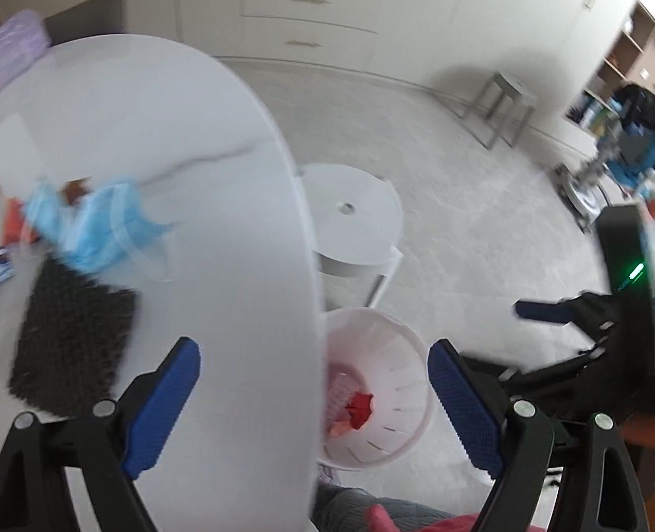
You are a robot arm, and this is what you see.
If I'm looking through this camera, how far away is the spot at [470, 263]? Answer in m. 1.256 m.
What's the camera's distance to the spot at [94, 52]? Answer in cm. 39.2 cm.
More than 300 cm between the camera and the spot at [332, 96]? No.
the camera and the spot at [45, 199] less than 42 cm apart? Yes.
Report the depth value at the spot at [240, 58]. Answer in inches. 64.6 in.
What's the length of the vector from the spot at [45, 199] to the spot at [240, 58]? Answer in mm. 1948 mm.
